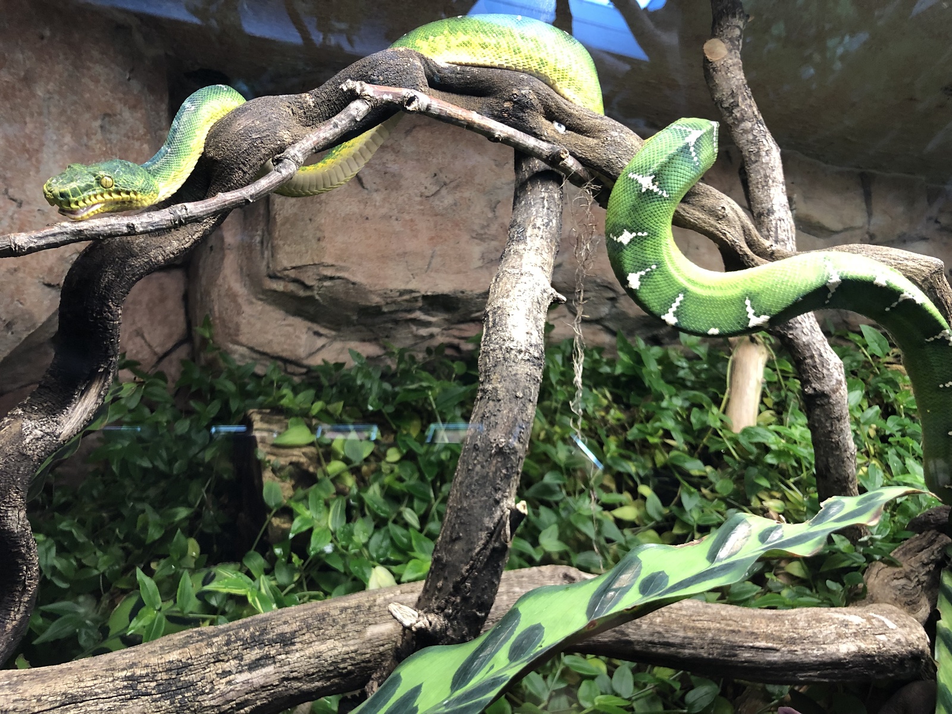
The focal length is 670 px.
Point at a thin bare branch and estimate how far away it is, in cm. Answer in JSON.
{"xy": [474, 125], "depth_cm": 34.8}
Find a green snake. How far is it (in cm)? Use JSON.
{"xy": [347, 155], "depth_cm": 40.3}
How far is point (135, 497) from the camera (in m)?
0.420
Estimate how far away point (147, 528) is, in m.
0.413
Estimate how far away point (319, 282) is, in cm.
55.5
